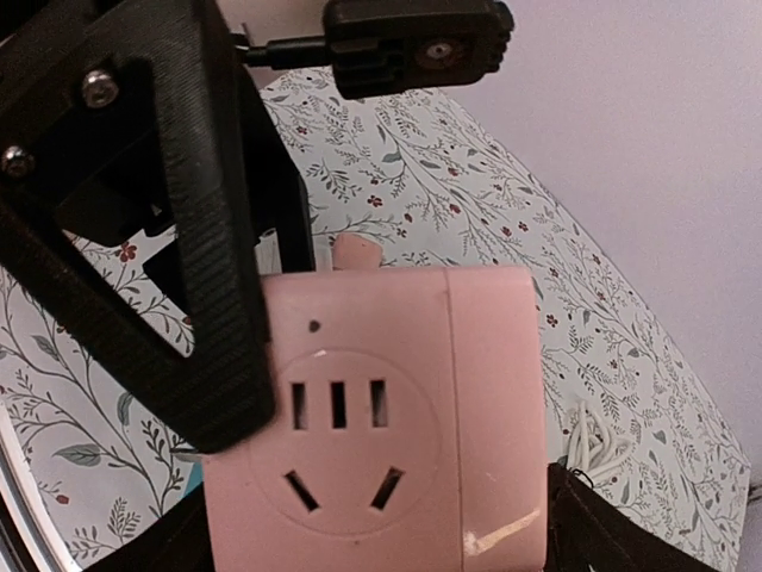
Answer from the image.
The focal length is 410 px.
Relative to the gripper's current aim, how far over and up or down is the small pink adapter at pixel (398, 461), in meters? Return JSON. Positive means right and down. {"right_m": 0.001, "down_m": -0.035}
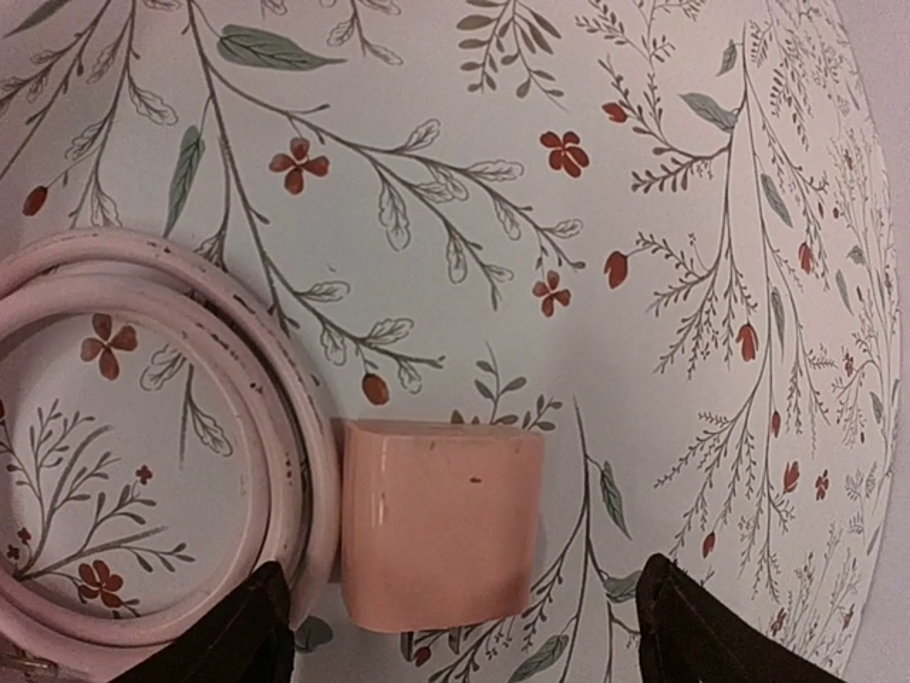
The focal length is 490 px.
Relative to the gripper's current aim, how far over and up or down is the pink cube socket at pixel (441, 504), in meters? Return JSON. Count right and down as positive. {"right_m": -0.004, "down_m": -0.020}
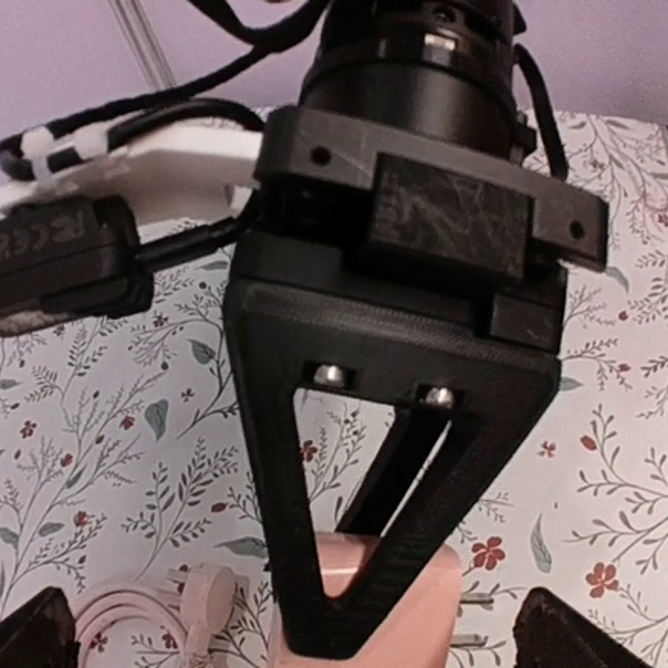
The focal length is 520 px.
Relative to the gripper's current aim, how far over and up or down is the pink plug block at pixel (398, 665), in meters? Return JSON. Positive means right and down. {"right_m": 0.025, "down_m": 0.026}
